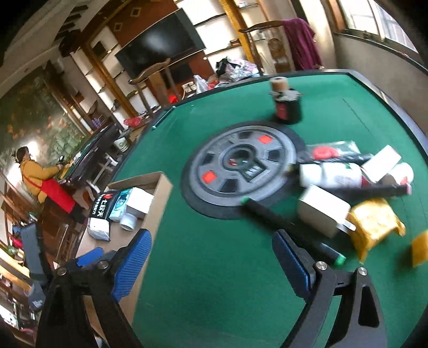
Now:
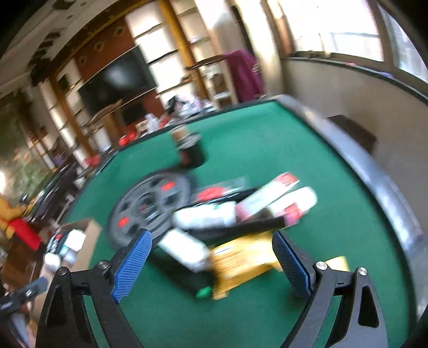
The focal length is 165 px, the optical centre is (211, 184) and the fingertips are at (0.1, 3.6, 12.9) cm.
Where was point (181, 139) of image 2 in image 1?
[281, 91]
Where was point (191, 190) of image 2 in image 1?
[295, 147]
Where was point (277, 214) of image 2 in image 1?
[398, 183]
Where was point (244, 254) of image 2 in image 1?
[377, 217]
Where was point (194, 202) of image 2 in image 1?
[309, 160]
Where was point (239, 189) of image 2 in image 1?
[354, 153]
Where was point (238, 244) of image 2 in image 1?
[370, 207]
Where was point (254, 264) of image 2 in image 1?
[389, 227]
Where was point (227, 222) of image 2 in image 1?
[358, 184]
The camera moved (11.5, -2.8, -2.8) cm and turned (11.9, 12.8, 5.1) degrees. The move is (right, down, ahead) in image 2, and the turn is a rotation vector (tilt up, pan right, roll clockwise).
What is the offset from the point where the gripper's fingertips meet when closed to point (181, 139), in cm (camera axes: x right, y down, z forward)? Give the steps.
Match in image 1: (281, 91)
Lens distortion: too large to triangulate
Depth by eye ≈ 32.5 cm
Right of the camera ≈ -6.2 cm
Down from the camera ≈ -9.2 cm
From the fingertips = (right, down, depth) − fingertips = (-6.2, -9.2, 32.5) − (0.1, 3.6, 12.9) = (-6.3, -12.8, 19.6) cm
Would closing now pinch that exact spot? no
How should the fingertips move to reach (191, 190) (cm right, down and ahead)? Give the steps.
Match in image 1: (295, 147)
Lens distortion: too large to triangulate
Depth by eye ≈ 29.9 cm
Right of the camera ≈ -3.5 cm
Down from the camera ≈ 1.0 cm
From the fingertips = (right, down, depth) − fingertips = (-3.5, 1.0, 29.9) − (0.1, 3.6, 12.9) = (-3.6, -2.6, 17.0) cm
Would closing now pinch that exact spot? no
